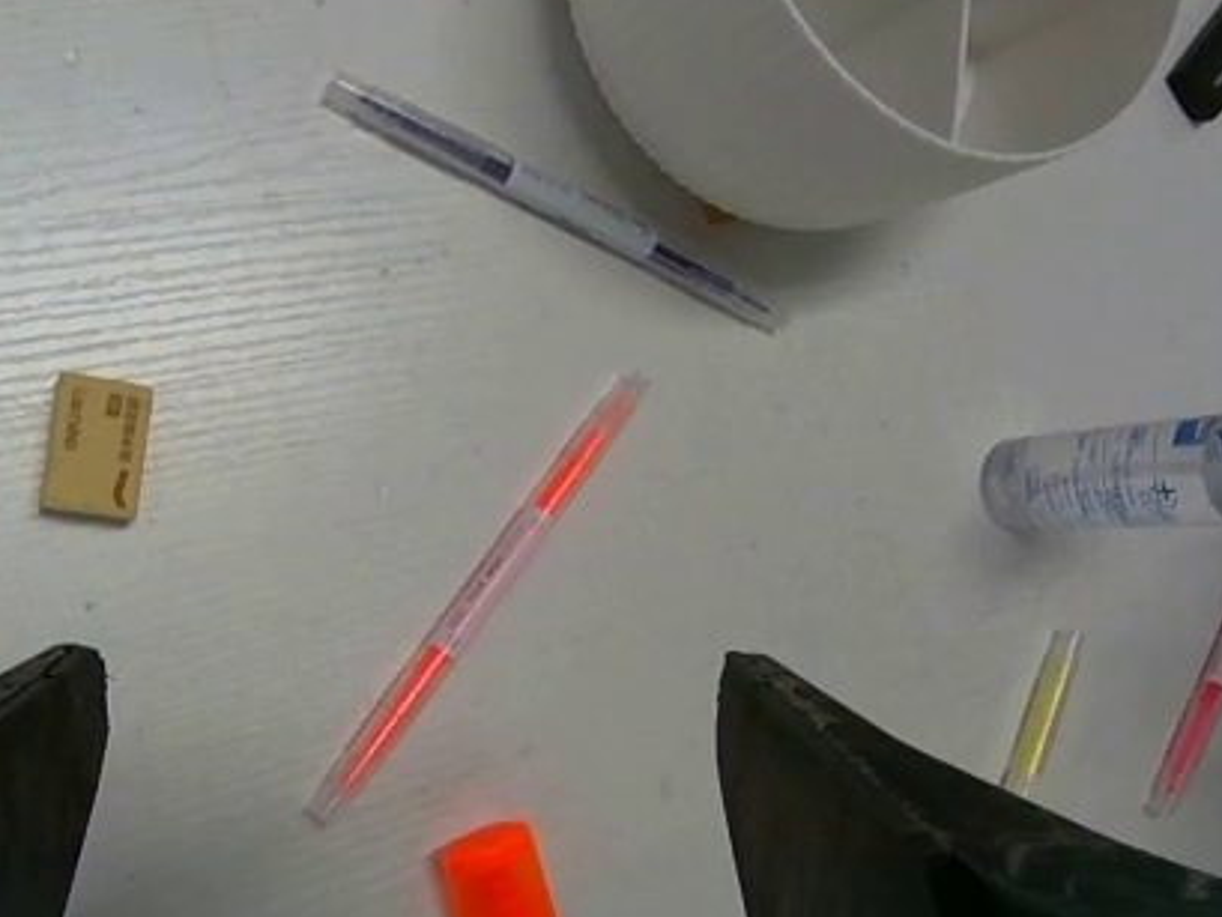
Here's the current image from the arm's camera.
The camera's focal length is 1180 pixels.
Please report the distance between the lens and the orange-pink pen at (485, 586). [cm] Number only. 32.3
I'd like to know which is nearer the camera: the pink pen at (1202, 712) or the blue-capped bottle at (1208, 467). blue-capped bottle
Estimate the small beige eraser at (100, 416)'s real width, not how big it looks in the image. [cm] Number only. 2.2
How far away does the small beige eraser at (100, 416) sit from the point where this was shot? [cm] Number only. 27.6
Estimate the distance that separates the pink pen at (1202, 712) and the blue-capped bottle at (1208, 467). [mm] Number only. 148
